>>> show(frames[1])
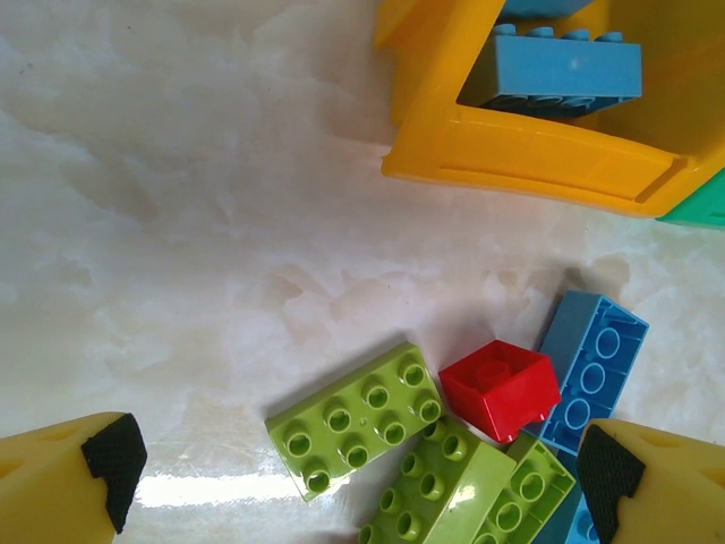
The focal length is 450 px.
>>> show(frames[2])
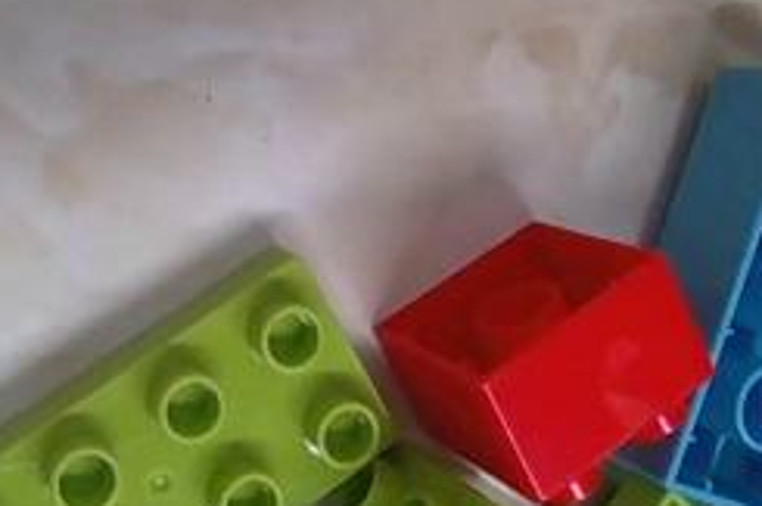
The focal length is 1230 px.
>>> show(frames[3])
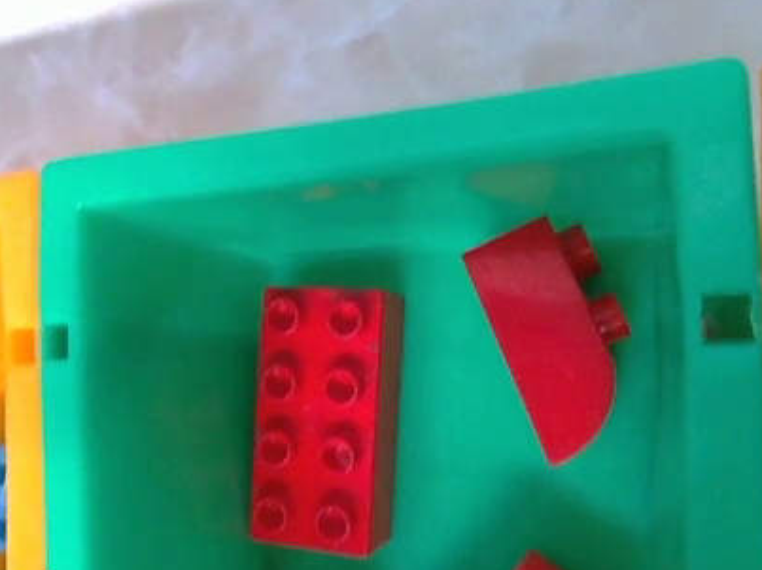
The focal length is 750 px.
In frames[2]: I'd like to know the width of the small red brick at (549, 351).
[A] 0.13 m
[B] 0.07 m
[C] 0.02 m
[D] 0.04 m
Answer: D
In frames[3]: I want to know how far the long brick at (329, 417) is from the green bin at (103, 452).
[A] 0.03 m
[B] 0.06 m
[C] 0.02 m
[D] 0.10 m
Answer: B
